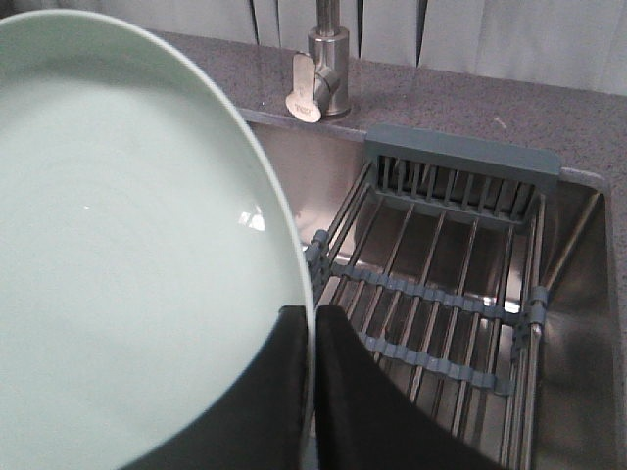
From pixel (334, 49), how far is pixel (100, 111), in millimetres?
That's roughly 395mm.

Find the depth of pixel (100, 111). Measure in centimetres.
Pixel (100, 111) sits about 16.6cm away.

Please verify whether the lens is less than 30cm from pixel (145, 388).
yes

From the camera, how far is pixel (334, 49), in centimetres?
Around 52.1cm.

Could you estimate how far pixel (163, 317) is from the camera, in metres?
About 0.157m.

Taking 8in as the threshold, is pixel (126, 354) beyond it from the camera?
no

